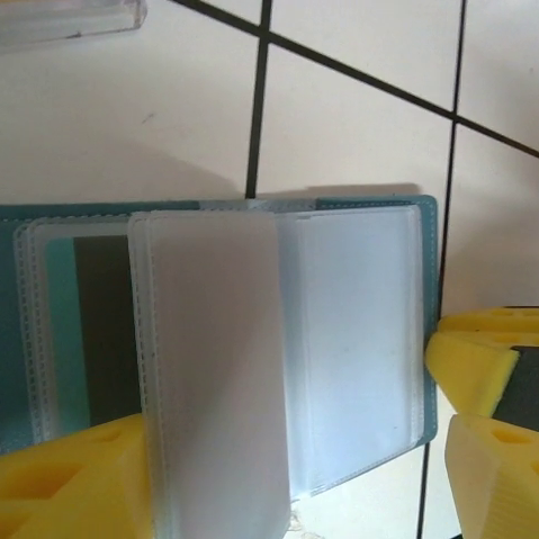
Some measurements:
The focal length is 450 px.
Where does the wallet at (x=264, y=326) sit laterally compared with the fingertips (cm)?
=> The horizontal offset in the image from the tool tip to the wallet at (x=264, y=326) is 1.0 cm left.
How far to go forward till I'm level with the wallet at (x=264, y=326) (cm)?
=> Counting only the direction the gripper points, the wallet at (x=264, y=326) is ahead of the jaw tips by 1.9 cm.
